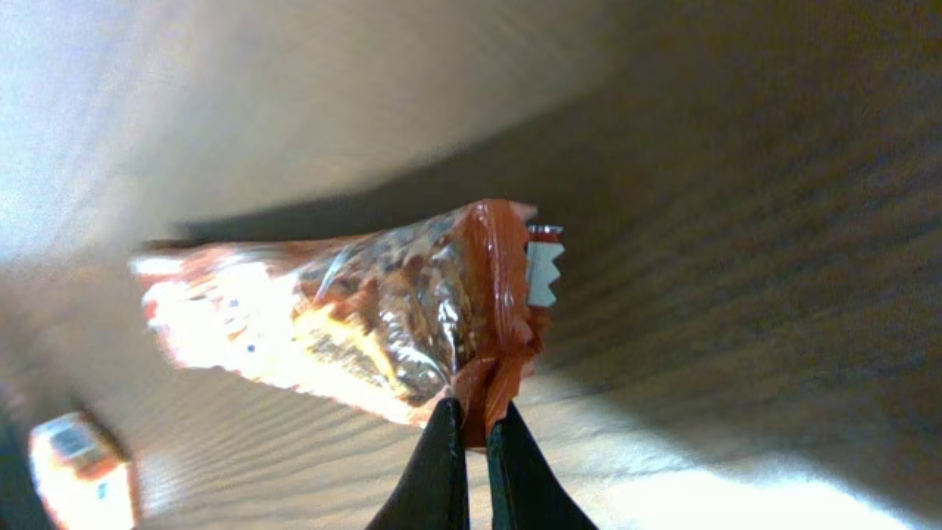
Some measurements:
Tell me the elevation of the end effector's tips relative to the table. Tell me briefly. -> The tool tip's height over the table is 2.3 cm.
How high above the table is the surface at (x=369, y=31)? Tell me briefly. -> Relative to the table, the height of the surface at (x=369, y=31) is 0.0 cm.
